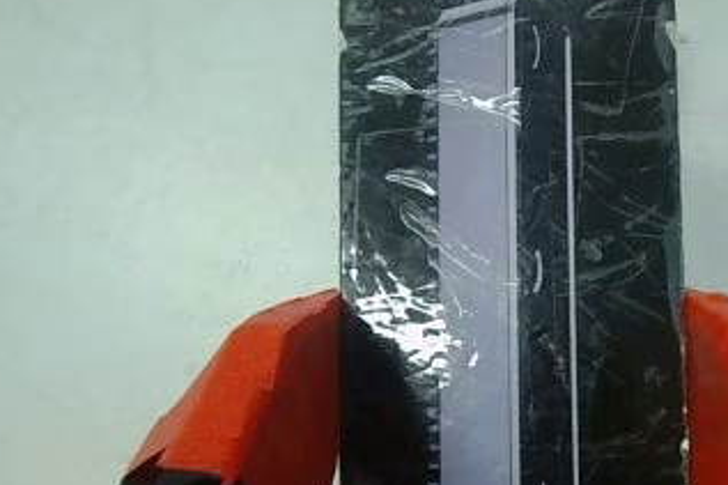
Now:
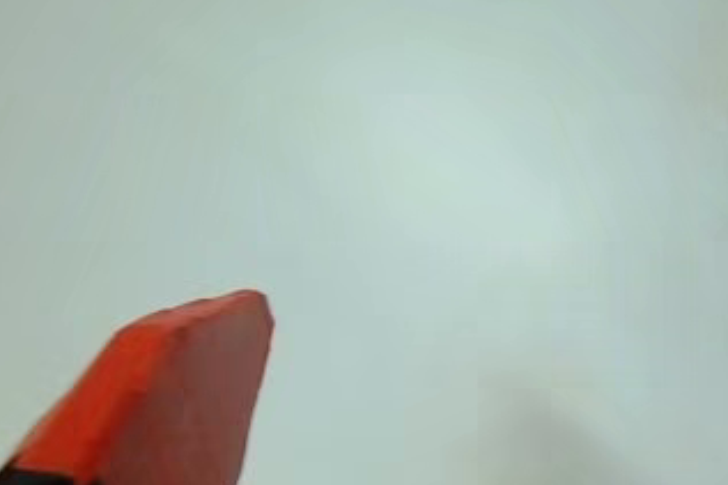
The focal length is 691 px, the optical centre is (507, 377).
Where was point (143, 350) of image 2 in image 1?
on the gripper
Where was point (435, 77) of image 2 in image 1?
[97, 317]
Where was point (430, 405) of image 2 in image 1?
out of view
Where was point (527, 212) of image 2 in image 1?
hidden
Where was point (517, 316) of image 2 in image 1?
out of view
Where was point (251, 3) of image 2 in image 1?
out of view
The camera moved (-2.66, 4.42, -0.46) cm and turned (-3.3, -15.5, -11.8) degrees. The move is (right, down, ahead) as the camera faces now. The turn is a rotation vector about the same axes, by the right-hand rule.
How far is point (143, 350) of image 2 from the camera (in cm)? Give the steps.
In image 1: it moves with the camera, so can't triangulate
Depth by eye ≈ 8.7 cm
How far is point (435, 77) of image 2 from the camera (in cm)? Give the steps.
In image 1: (97, 317)
Lens distortion: small
With the camera's turn undone = (97, 317) rotated by (3.3, 15.5, 11.8) degrees = (338, 229)
Disparity in y = 229 − 77 = 152 px
Pixels from centre = 229 − 377 = -148 px
Depth = (focal length × move down − pixels from centre × move ahead) ÷ disparity = (691 × 4.42 − (-148) × (-0.46)) ÷ 152 = (3054.22 − 68.08) ÷ 152 = 2986.14 ÷ 152 = 19.6 cm
